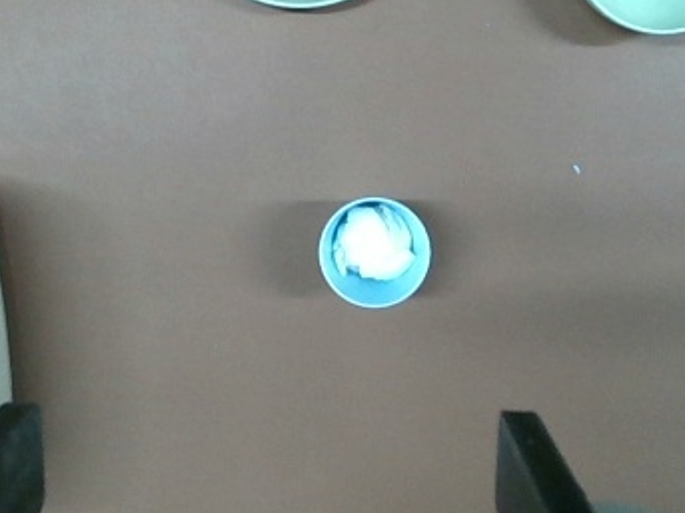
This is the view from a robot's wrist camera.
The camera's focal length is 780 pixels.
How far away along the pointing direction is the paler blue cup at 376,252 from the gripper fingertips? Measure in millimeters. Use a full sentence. For the fingertips to be even with the paler blue cup at 376,252, the arm must advance 434 millimeters.
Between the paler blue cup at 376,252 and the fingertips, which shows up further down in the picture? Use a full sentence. The fingertips are further down in the picture.
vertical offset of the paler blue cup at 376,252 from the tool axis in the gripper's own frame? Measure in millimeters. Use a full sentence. The up/down offset of the paler blue cup at 376,252 from the tool axis, in the tool frame, is 47 millimeters down.
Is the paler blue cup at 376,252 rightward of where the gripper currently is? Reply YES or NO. YES
